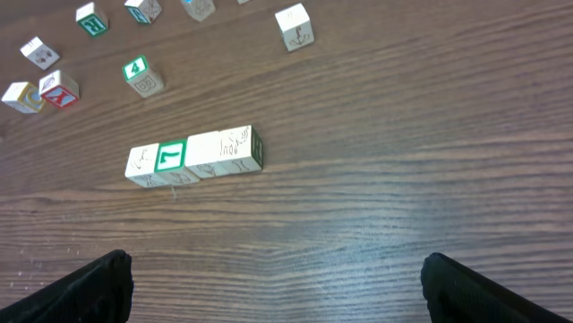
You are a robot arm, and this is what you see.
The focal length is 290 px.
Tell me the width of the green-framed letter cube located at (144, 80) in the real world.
2.9 cm.
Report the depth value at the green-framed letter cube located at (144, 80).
32.5 cm.
